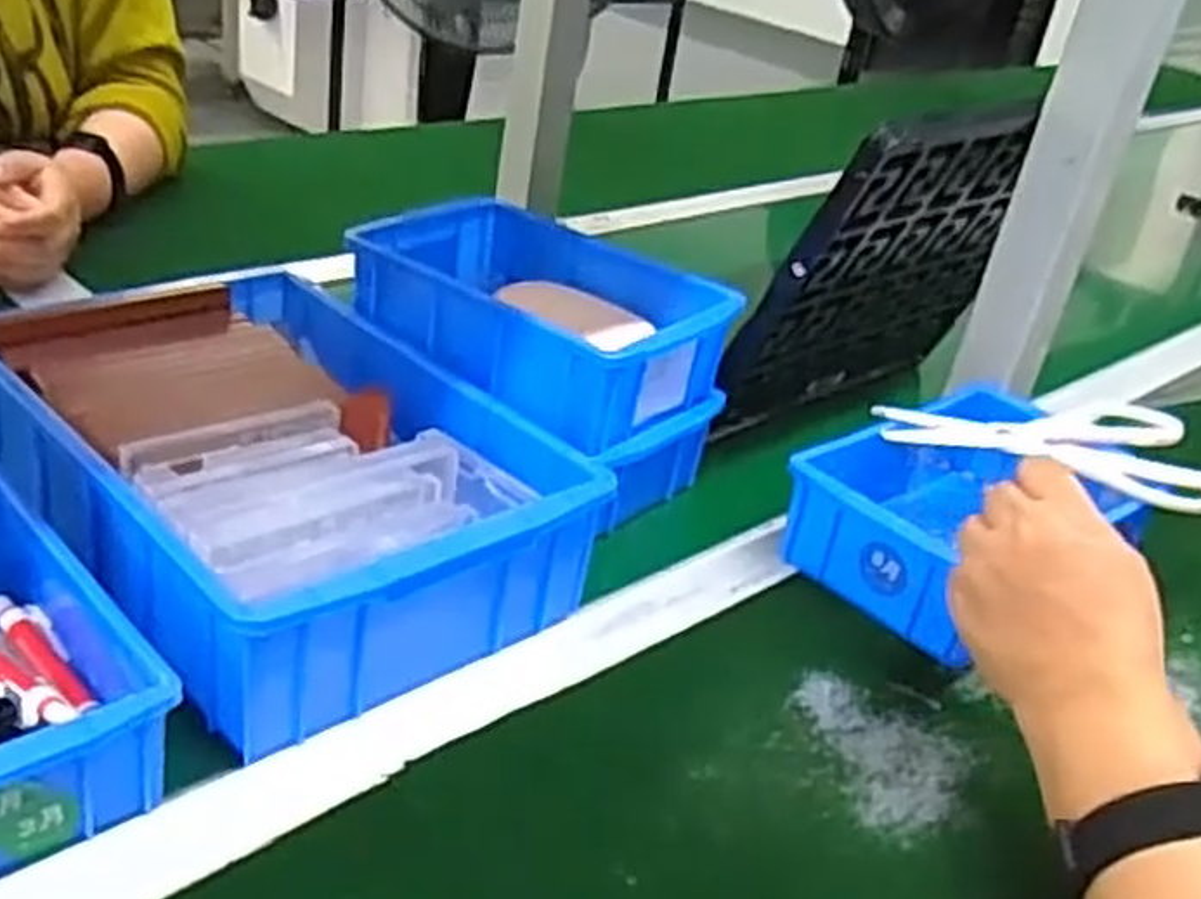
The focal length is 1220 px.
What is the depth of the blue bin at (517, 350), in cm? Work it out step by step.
Endpoints: (349, 249), (716, 389)
True size ≈ 23.0 cm
Apparent size = √((716 − 349)² + (389 − 249)²) = 393 px
Depth = focal length × true size ÷ apparent size = 1220 × 23.0 ÷ 393 = 71.4 cm
